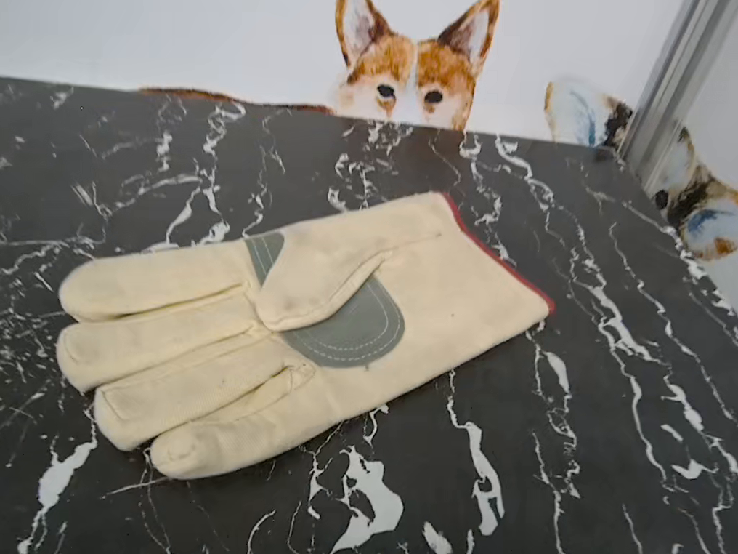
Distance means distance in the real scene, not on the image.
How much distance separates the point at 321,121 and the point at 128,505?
34.5 cm

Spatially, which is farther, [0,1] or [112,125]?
[0,1]

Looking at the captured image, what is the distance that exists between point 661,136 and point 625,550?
16.52 inches

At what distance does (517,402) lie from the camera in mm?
249

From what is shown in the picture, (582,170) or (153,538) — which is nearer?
(153,538)

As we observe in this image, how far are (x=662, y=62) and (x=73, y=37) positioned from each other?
21.44 inches

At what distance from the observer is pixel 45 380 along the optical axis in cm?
23.7

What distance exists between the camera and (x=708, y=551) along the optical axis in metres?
0.199

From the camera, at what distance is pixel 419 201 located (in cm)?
34.7

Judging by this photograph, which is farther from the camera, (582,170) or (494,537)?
(582,170)

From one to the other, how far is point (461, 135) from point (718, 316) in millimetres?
266

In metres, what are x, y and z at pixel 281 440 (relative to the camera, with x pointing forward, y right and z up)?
(0.209, -0.037, -0.066)

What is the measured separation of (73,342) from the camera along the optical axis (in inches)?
9.26

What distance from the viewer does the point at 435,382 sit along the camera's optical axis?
9.98 inches

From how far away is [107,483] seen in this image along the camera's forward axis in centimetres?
20.3

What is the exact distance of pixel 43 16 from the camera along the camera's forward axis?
459 millimetres

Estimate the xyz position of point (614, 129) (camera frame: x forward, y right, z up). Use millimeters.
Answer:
(510, 263, 145)
